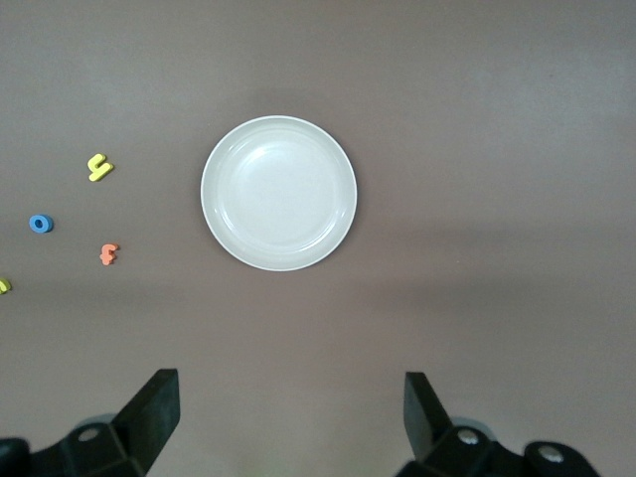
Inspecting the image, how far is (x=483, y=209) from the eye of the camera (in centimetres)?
52.4

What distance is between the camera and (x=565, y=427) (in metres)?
0.609

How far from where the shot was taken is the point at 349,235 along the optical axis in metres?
0.528

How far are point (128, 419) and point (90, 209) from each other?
0.483 m

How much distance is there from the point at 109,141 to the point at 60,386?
0.379m

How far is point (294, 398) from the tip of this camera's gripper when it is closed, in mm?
464

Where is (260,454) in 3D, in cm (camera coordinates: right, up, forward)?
(-9.6, -34.4, 61.3)

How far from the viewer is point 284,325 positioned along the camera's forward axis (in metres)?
0.559

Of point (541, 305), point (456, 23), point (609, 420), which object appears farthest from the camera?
point (609, 420)

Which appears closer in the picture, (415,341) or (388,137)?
(388,137)

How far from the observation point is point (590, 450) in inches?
24.38

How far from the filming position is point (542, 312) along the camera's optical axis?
0.561 metres

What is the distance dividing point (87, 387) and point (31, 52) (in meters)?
0.467

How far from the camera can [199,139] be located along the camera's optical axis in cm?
49.6

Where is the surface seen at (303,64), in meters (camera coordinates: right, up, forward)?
(-0.021, 0.219, 0.476)

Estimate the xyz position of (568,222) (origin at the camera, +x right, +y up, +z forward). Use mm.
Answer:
(345, 25, 530)

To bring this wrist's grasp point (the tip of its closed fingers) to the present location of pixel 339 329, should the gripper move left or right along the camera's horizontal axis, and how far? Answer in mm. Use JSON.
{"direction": "right", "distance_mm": 38}

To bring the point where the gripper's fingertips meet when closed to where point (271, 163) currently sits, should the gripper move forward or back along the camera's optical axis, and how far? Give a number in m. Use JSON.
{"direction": "forward", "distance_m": 0.335}

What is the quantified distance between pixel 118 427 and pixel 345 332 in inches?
18.39

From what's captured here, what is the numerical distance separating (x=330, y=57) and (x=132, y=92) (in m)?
0.252

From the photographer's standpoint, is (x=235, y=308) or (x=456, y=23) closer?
(x=456, y=23)

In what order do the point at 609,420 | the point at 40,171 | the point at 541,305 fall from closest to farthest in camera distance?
the point at 40,171 < the point at 541,305 < the point at 609,420

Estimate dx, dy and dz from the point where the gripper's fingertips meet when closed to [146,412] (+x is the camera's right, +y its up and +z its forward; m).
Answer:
(-0.044, 0.005, -0.043)

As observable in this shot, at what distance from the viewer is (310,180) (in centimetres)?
50.5

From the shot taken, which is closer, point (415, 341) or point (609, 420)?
point (415, 341)

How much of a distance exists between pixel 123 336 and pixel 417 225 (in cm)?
45.3

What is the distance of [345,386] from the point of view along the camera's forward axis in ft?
1.918
